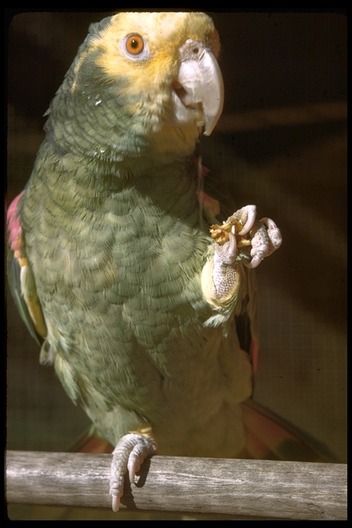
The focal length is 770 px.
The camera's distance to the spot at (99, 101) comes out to 417 mm.
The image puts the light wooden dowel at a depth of 429 mm.
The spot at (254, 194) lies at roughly 479 mm from the camera.
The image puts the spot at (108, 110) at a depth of 416 mm.
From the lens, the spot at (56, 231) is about 452 mm away.
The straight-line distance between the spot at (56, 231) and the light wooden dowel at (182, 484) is 163 mm.
